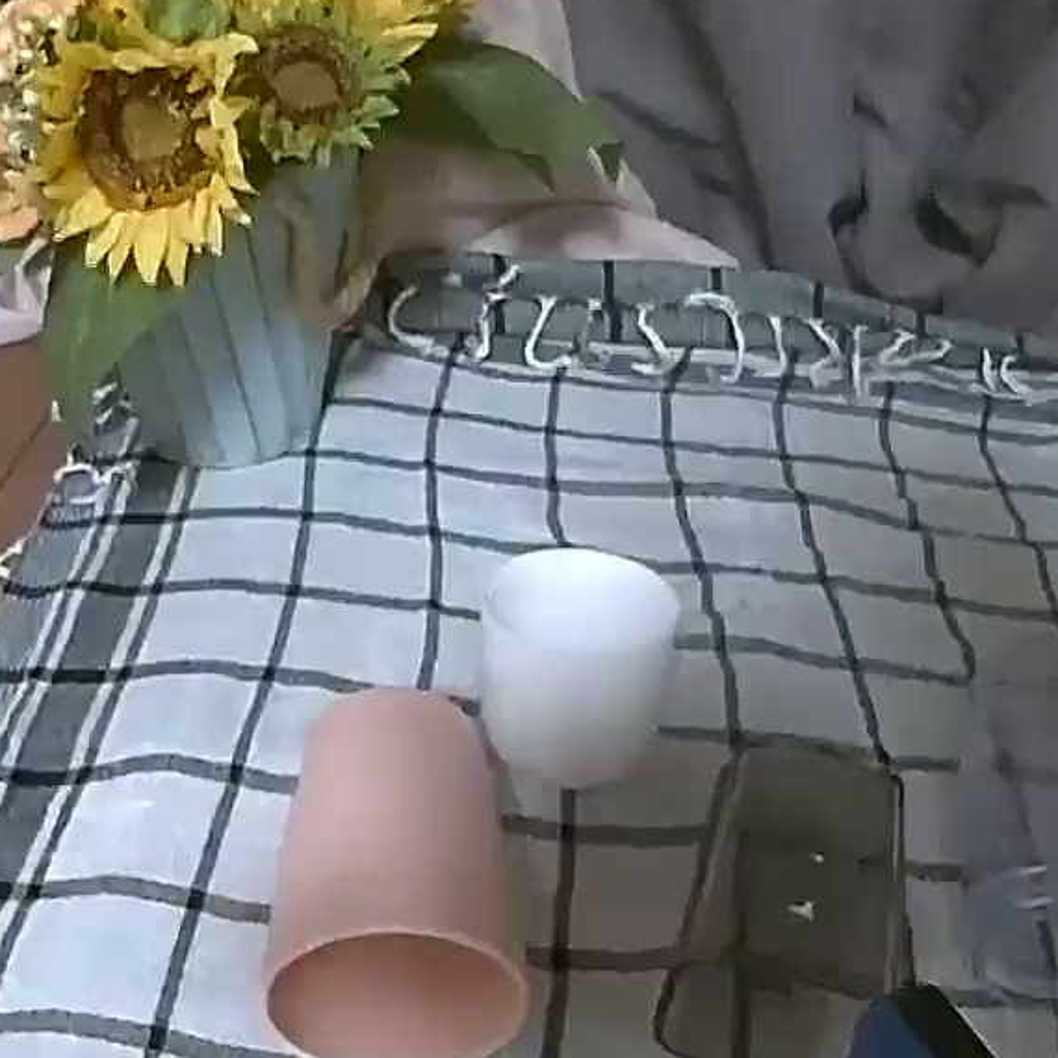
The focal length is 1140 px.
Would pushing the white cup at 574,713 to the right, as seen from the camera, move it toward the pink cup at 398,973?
no
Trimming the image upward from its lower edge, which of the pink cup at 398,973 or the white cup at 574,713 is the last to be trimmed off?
the white cup
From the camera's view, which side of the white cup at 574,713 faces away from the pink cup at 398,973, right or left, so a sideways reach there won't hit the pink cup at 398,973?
right
